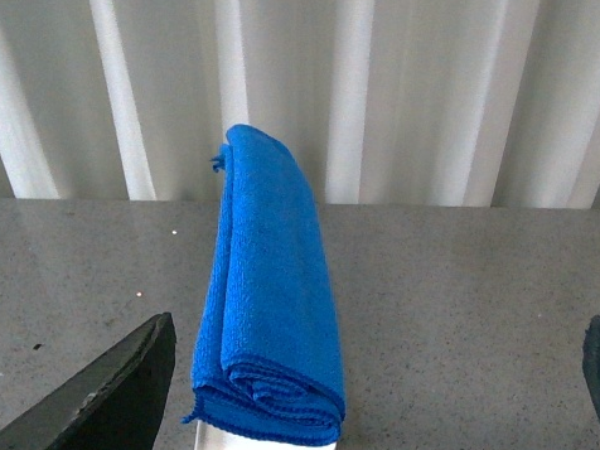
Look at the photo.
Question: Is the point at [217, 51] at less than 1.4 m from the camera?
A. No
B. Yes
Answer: B.

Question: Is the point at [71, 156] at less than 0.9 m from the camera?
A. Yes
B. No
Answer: A.

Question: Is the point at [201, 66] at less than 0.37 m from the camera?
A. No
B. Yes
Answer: A.

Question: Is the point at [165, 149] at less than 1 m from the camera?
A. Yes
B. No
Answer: A.

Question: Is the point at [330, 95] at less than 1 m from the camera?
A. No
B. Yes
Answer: B.

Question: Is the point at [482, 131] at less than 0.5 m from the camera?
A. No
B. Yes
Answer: A.

